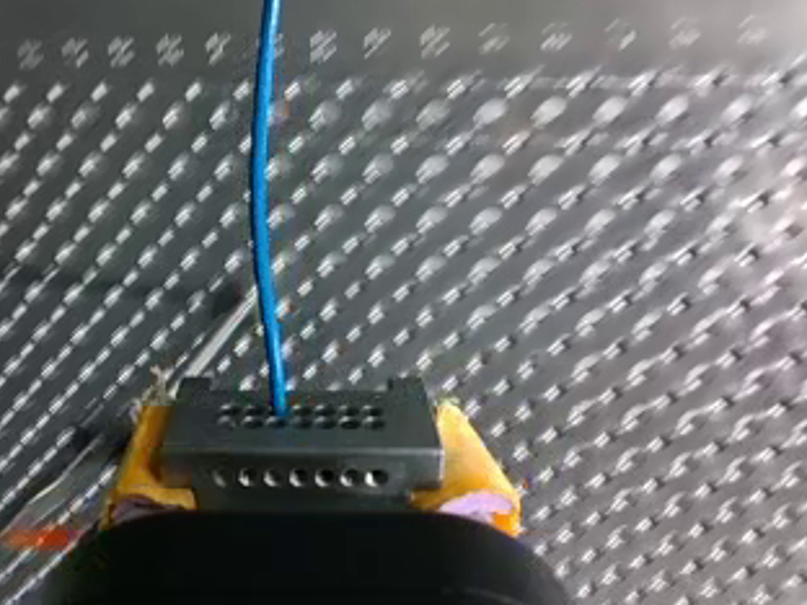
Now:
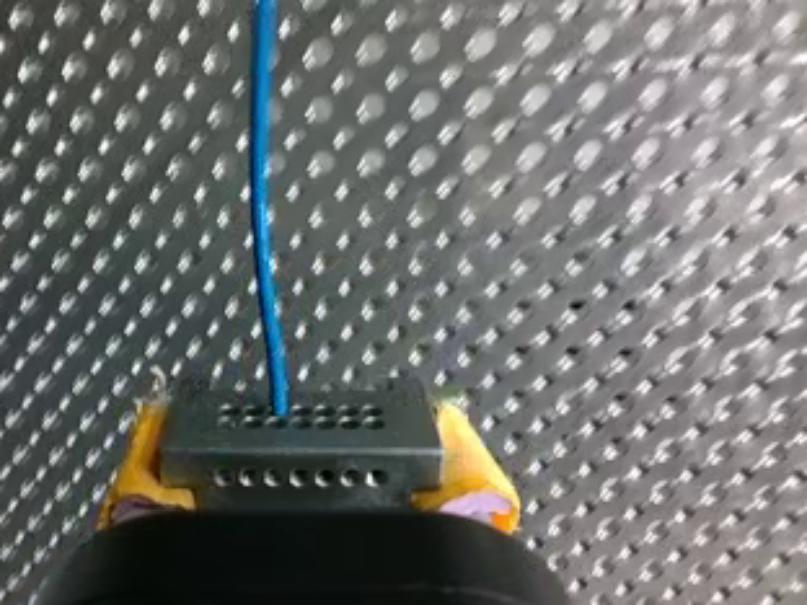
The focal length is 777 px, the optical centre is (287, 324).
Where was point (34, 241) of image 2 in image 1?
out of view
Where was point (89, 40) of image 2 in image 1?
out of view
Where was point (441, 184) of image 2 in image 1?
hidden
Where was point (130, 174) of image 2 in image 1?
[29, 437]
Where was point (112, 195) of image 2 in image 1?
[16, 449]
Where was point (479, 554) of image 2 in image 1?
on the gripper
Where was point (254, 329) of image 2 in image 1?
hidden
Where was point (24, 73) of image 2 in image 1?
out of view
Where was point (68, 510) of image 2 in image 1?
out of view
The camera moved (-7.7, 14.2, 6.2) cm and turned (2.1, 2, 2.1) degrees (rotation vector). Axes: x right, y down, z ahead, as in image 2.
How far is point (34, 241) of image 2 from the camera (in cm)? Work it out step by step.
In image 1: out of view, so can't triangulate
Depth ~ 35.2 cm
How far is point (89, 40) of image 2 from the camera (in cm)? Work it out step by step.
In image 1: out of view, so can't triangulate
Depth ~ 31.1 cm
